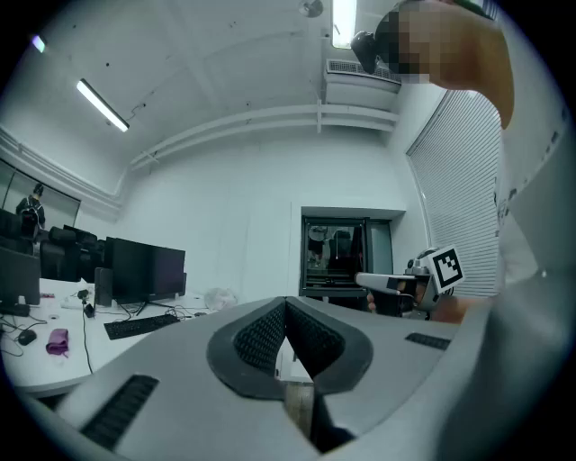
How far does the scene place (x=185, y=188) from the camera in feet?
5.822

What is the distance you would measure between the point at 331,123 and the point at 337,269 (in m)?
1.782

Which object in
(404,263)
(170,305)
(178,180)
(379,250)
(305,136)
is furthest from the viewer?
(178,180)

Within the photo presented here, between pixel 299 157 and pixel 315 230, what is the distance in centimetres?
94.6

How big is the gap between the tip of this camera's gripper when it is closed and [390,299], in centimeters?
20.9

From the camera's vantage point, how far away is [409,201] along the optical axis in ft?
3.809

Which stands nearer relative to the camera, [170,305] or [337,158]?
[170,305]

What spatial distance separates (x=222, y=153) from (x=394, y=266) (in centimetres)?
287.0

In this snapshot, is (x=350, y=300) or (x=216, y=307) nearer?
(x=216, y=307)

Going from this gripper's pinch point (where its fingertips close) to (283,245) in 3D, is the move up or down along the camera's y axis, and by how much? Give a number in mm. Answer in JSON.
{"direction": "down", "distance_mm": 93}

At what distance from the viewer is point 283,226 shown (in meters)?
1.375

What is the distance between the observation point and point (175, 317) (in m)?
0.645

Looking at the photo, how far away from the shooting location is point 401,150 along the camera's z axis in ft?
3.808

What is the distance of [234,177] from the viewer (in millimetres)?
1653

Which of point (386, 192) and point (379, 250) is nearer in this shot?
point (386, 192)

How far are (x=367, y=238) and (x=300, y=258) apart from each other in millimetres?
841

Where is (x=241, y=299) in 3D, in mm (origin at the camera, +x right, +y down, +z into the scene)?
(-449, 696, 1252)

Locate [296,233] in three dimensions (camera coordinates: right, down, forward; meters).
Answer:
(0.100, 0.030, 1.307)

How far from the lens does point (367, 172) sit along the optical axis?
4.669 ft

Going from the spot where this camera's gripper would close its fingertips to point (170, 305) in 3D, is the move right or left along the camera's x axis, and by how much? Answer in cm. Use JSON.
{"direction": "left", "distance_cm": 94.5}

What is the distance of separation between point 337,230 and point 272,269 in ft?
2.988

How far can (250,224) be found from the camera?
4.716ft

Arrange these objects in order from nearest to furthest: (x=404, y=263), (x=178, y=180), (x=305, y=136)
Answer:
1. (x=404, y=263)
2. (x=305, y=136)
3. (x=178, y=180)

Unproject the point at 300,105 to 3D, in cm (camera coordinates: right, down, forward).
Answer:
(15.5, -138.9, 119.3)

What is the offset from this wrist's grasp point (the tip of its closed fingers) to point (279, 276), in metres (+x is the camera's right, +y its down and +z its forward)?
(-0.072, 0.390, 1.147)

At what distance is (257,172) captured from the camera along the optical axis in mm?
1616

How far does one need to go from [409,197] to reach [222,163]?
7.945ft
